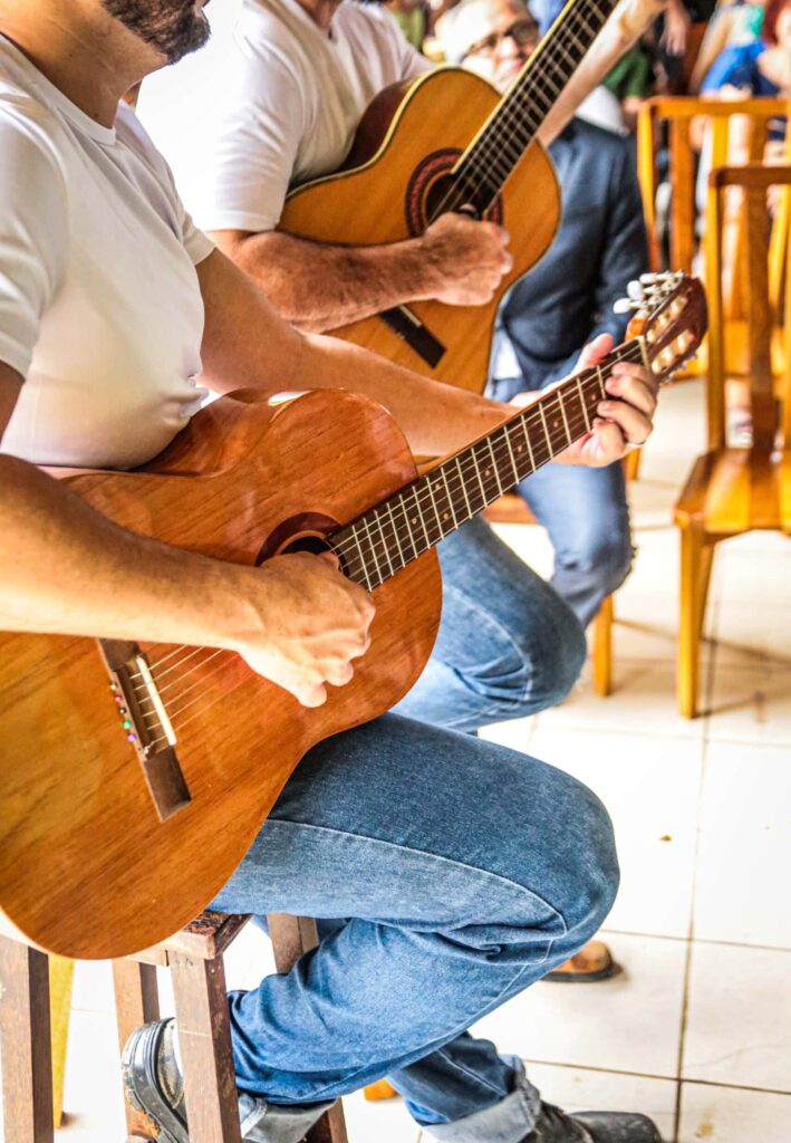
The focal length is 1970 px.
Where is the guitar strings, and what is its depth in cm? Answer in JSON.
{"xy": [382, 541], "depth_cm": 202.8}
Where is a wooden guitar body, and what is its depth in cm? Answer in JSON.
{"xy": [407, 198], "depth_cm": 270.0}
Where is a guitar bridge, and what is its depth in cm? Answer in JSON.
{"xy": [146, 723], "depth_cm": 183.8}
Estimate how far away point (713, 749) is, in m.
3.253
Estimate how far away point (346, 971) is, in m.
2.075
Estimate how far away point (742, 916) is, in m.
2.790
